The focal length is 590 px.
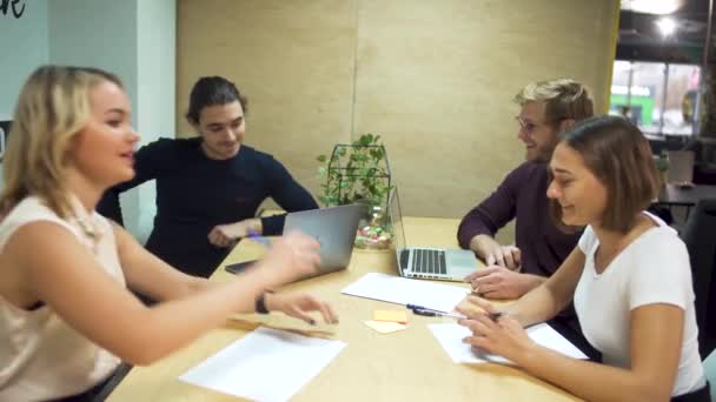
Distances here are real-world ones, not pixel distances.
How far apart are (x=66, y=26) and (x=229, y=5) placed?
3.02 ft

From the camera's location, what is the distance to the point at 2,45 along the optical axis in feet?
7.34

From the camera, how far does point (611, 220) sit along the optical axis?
1.28 metres

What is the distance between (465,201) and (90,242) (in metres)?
2.59

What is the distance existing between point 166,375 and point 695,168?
172 inches

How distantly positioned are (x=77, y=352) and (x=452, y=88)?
265 centimetres

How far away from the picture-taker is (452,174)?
342cm

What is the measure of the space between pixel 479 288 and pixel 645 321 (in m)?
0.61

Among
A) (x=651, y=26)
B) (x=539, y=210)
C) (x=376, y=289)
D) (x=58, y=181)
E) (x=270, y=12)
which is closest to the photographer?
(x=58, y=181)

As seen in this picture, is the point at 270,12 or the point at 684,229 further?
the point at 270,12

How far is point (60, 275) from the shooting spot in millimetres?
917

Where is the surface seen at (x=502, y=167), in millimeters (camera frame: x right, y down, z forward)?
(836, -195, 3408)

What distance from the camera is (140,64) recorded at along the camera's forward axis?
2.67 meters

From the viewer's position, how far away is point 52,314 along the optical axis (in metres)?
1.07

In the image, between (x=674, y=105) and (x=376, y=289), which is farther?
(x=674, y=105)

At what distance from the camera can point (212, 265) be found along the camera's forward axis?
2352mm

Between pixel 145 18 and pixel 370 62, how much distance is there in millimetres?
1211

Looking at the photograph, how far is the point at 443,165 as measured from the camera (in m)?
3.41

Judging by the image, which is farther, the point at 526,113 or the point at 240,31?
the point at 240,31

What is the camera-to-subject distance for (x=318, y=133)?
338 cm

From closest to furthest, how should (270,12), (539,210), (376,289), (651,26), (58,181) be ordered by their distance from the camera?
1. (58,181)
2. (376,289)
3. (539,210)
4. (270,12)
5. (651,26)

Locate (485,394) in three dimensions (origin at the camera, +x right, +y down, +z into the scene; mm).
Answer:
(234, 355, 1078)

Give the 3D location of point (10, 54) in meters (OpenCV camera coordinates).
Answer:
(-1.36, -0.57, 2.30)
